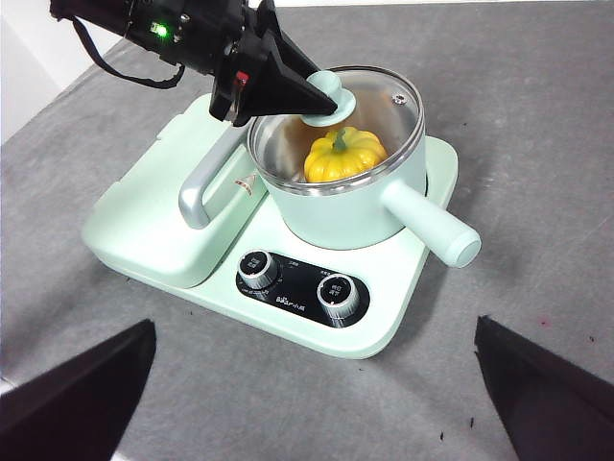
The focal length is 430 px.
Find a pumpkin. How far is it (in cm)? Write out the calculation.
Location: (346, 153)
Edges: (304, 163), (380, 142)
Apparent span = √((380 - 304)² + (163 - 142)²) = 79 px
Real span ≈ 7.2 cm
Distance from the camera = focal length · real span / apparent span = 430 · 7.2 / 79 = 39.2 cm
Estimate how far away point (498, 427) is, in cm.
33.6
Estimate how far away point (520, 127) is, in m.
0.519
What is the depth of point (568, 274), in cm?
39.7
